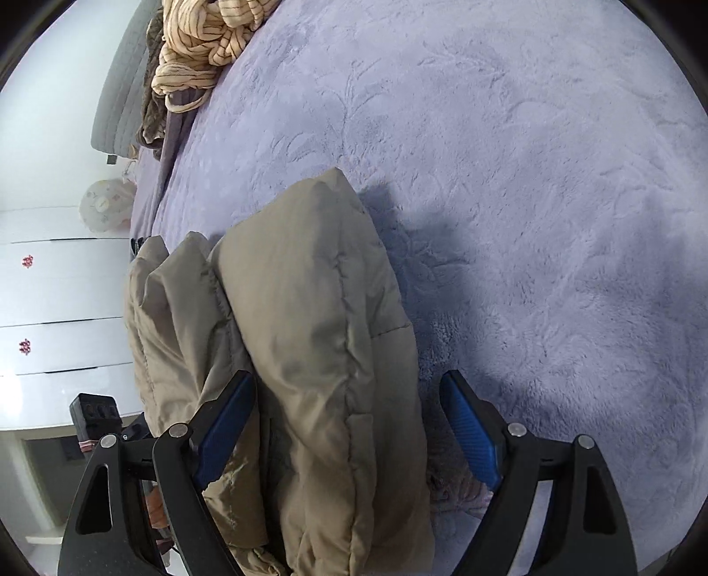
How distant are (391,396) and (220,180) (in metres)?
0.350

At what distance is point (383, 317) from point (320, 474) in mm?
65

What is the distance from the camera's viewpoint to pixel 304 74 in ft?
0.645

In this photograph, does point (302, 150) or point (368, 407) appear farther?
point (302, 150)

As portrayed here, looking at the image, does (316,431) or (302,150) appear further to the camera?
(302,150)

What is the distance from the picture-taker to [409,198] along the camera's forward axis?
0.140 metres

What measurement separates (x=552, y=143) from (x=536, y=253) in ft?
0.186

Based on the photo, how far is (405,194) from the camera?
142 mm

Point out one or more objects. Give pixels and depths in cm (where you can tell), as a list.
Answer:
- jacket [310,332]: 8.8 cm
- striped cream garment [203,40]
- lilac plush bedspread [530,199]: 9.7 cm

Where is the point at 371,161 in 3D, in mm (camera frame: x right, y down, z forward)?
(15, -90, 156)

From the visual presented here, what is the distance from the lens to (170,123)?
44.4 cm

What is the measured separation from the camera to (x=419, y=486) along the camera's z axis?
10.0 cm

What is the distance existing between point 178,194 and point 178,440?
1.963 feet

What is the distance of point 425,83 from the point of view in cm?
12.3

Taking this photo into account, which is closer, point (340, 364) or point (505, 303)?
point (340, 364)

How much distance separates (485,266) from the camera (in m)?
0.115

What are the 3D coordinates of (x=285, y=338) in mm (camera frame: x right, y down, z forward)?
(-21, 12, 90)

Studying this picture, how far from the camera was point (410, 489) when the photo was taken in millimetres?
98
